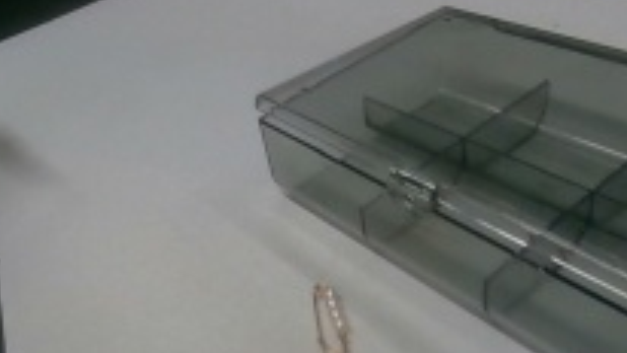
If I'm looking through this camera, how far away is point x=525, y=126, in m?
I'd say 0.312 m.
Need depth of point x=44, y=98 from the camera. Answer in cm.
I'd estimate 43.8 cm.
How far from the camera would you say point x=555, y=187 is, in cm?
The depth is 28.9 cm.
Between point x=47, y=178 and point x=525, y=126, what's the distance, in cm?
roughly 24.9 cm
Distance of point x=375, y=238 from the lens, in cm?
It's 26.6 cm away.
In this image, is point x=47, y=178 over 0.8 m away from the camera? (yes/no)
no
